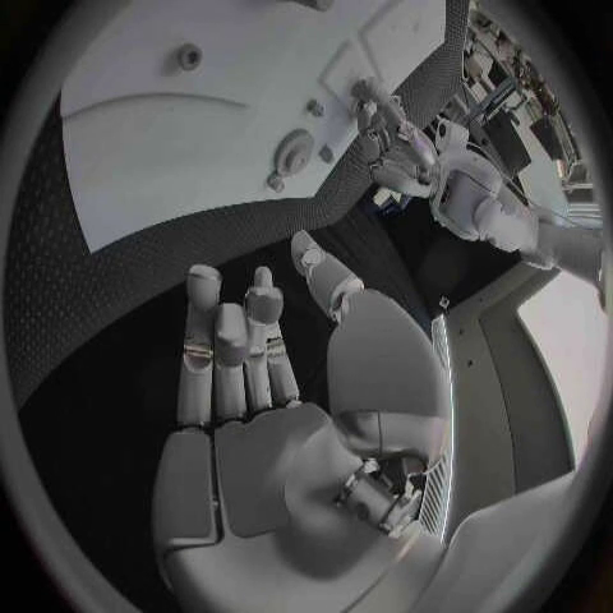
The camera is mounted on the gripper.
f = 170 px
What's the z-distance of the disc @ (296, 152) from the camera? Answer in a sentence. In this image, the depth of the disc @ (296, 152) is roughly 18.3 cm.
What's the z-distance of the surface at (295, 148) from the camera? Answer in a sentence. The range from the camera to the surface at (295, 148) is 18.0 cm.
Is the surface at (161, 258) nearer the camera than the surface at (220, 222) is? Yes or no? yes
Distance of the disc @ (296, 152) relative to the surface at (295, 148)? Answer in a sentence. The surface at (295, 148) and the disc @ (296, 152) sit about 0.4 cm from each other.
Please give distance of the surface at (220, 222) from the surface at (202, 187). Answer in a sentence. The surface at (220, 222) and the surface at (202, 187) are 7.4 cm apart.
